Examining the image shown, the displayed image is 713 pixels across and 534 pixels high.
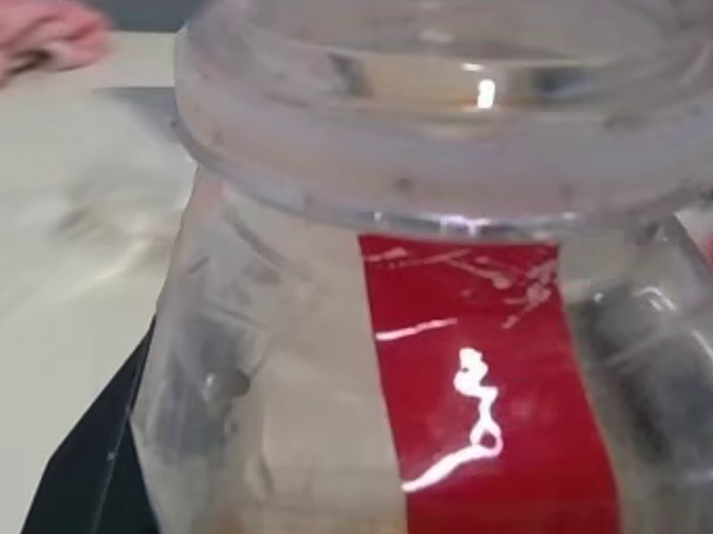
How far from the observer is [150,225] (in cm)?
38.9

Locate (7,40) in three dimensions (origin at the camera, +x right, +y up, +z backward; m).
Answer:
(-0.256, 0.166, -0.581)

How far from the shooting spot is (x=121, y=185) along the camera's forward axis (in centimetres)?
42.5

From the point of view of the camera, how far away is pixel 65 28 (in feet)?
1.997

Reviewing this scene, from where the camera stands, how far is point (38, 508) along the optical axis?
65mm

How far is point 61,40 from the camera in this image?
1.998 feet

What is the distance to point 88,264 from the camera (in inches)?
14.22

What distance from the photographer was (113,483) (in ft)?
0.211

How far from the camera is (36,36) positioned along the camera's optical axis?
23.49 inches

